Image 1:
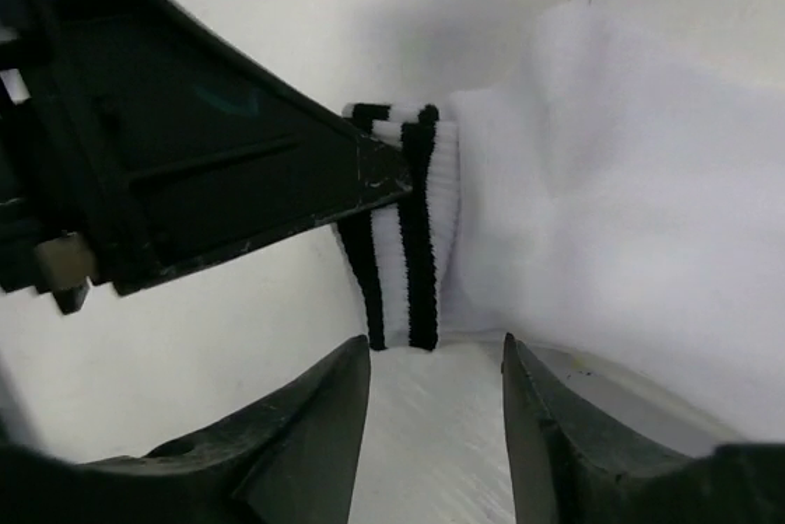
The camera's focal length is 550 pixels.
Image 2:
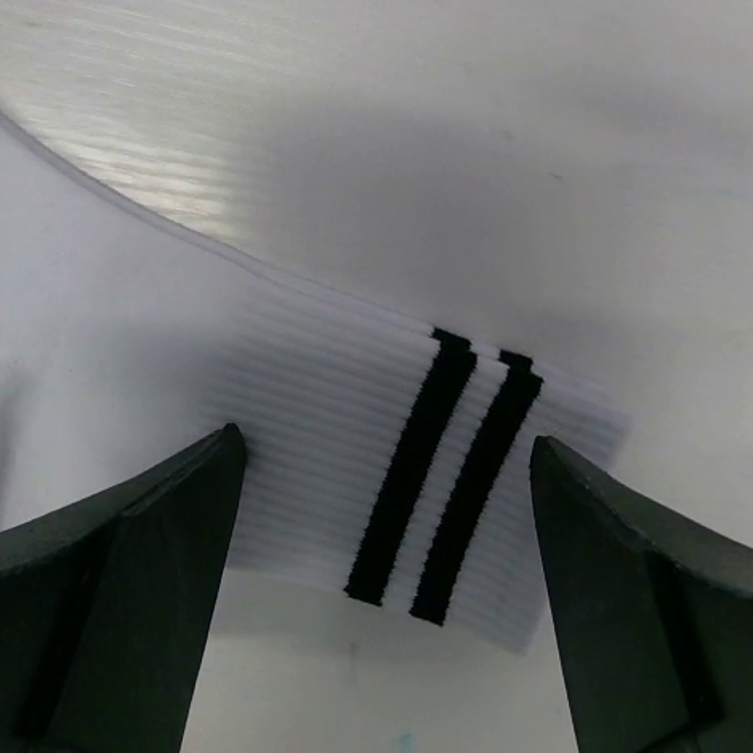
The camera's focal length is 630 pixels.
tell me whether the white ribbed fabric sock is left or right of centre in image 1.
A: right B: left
A: right
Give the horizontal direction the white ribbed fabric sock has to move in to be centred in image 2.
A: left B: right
B: right
